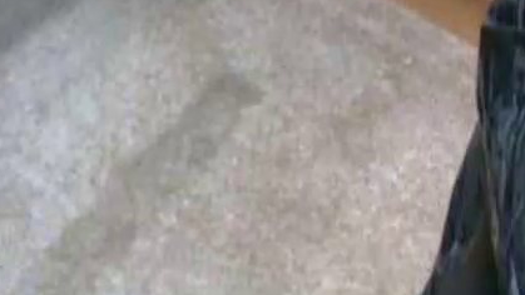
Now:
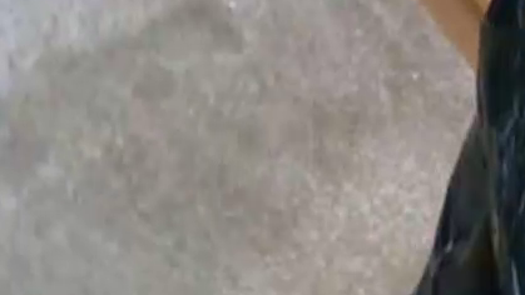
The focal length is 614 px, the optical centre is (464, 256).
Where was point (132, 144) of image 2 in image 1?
[196, 201]
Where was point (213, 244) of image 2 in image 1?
[279, 249]
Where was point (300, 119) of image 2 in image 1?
[322, 132]
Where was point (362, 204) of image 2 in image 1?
[390, 176]
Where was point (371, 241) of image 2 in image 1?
[406, 200]
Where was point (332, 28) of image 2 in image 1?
[329, 53]
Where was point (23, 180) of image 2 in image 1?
[123, 259]
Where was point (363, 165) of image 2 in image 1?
[383, 145]
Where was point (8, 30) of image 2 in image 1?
[83, 159]
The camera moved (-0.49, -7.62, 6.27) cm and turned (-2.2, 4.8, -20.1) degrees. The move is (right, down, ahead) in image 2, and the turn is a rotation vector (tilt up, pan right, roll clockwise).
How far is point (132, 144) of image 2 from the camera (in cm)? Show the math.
Same point in image 1: (196, 201)
Lens distortion: small, but non-square pixels can throw off triangulation
Estimated depth ≈ 42.3 cm
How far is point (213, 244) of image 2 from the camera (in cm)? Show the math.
Same point in image 1: (279, 249)
Lens distortion: small
With the camera's turn undone = (279, 249) rotated by (2.2, -4.8, 20.1) degrees = (240, 151)
Shift in y = 151 − 244 = -93 px
Pixels from centre = 151 − 256 = -105 px
Depth = (focal length × move down − pixels from centre × move ahead) ÷ shift = (614 × (-7.62) − (-105) × 6.27) ÷ (-93) = (-4678.68 − (-658.35)) ÷ (-93) = -4020.33 ÷ (-93) = 43.2 cm
